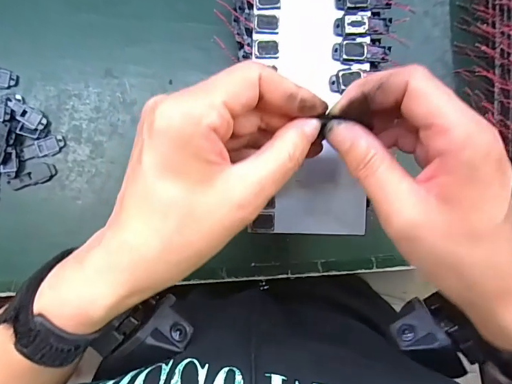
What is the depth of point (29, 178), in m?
0.318
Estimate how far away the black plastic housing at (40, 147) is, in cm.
32.2
